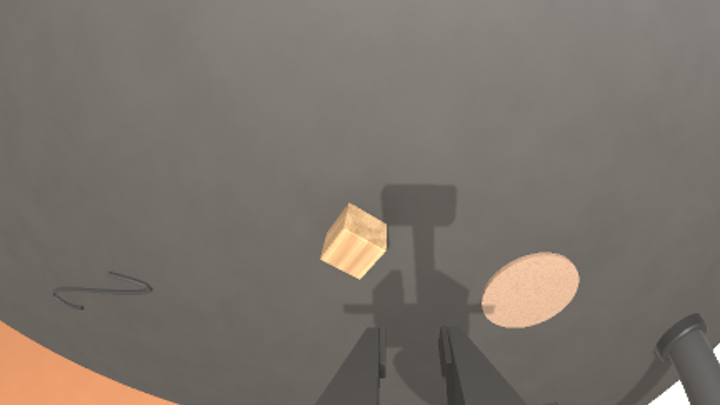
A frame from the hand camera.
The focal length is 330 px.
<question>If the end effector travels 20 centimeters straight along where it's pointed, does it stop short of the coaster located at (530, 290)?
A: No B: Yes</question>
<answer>A: No</answer>
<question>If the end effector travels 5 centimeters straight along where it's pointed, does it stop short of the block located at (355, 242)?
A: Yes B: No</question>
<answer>A: Yes</answer>
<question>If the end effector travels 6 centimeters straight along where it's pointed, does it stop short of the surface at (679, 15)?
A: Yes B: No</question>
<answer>A: Yes</answer>
